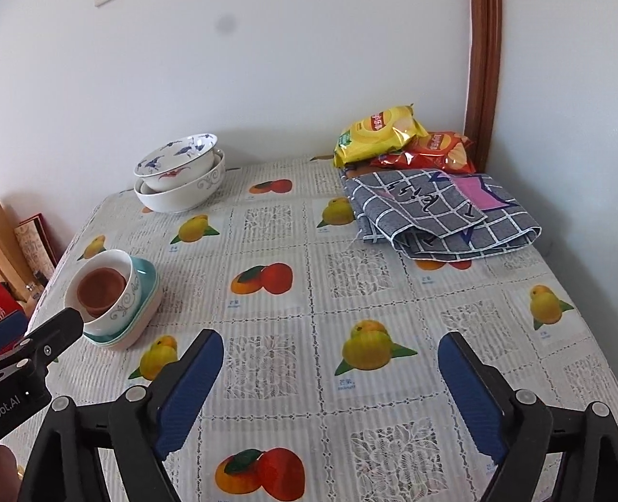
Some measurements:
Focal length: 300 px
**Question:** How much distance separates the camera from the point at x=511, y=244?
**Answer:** 34.9 cm

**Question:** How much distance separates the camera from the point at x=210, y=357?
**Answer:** 10.1 cm

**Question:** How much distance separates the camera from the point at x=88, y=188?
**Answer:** 63.7 cm

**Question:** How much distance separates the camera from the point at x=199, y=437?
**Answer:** 23.6 cm

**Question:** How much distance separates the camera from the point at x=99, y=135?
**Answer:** 56.0 cm

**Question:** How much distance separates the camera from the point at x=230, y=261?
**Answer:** 41.8 cm

